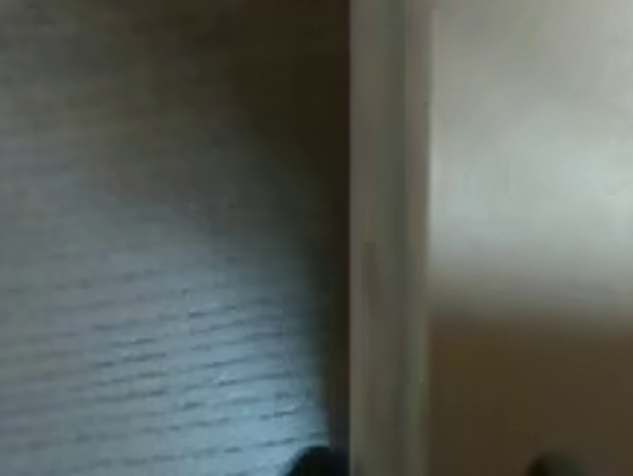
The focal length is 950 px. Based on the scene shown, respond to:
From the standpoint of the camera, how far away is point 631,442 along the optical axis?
0.17 meters

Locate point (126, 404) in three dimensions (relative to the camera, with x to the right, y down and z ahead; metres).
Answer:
(-0.033, 0.030, 0.178)

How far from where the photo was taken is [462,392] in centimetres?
17.3

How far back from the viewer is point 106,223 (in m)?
0.17

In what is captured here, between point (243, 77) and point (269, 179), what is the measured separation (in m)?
0.02

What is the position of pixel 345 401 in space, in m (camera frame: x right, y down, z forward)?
(0.006, 0.030, 0.178)

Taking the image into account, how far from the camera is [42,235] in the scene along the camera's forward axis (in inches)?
6.82

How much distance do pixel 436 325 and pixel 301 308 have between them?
0.080 ft

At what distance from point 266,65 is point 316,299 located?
4.3 cm

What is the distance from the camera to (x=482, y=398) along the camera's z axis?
174 millimetres

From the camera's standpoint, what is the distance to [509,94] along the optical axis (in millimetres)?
164

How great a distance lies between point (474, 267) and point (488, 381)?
21 millimetres

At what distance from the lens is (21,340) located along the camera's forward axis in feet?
0.58

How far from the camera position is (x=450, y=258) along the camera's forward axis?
0.17 metres

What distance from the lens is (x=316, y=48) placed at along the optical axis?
0.17 metres

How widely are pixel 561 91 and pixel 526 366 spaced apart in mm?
50

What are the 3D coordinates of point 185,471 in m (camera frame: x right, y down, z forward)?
(-0.023, 0.042, 0.181)
